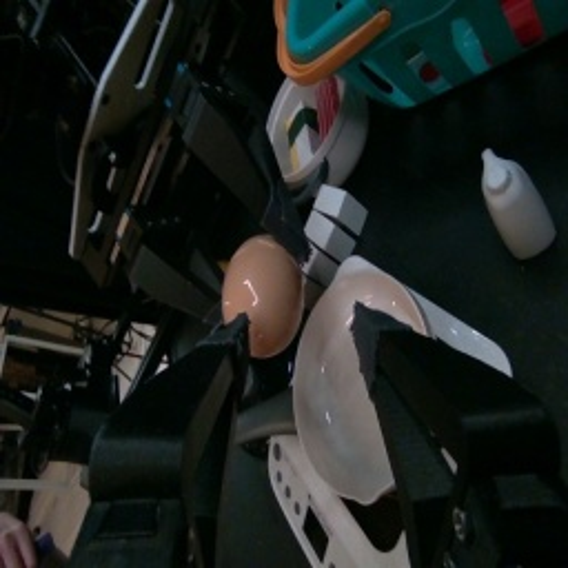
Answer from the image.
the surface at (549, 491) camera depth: 7.0cm
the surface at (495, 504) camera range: 6.8cm
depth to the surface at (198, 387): 8.9cm
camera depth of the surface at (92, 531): 6.7cm
